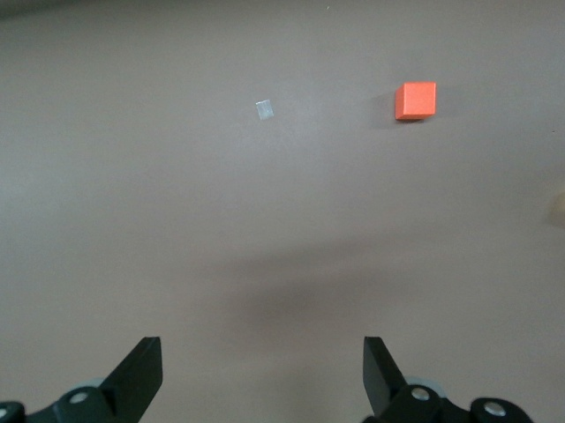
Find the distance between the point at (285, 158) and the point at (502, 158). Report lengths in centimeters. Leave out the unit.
36.9
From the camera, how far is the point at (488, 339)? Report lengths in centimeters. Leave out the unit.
61.6
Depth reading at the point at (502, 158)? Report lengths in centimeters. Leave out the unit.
57.6
